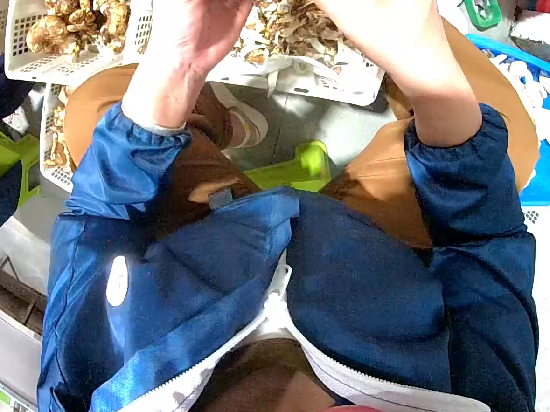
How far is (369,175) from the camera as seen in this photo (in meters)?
0.387

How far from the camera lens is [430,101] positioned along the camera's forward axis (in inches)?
6.46

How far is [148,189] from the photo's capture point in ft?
0.866

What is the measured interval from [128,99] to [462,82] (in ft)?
0.887

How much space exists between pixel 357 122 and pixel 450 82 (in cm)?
65.4

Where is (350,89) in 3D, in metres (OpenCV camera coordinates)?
(0.112, -0.177, 0.398)

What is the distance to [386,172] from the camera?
0.362m

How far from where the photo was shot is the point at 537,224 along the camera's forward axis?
0.676 m

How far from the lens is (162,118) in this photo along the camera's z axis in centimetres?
22.9

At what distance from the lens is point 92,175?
243 mm

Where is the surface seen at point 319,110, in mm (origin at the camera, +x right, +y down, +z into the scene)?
(118, -260, 745)

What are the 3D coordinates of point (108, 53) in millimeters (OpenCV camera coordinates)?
(-373, -325, 486)

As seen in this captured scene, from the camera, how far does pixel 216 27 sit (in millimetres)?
202

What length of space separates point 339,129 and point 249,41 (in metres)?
0.461

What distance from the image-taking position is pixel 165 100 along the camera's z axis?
0.218 m
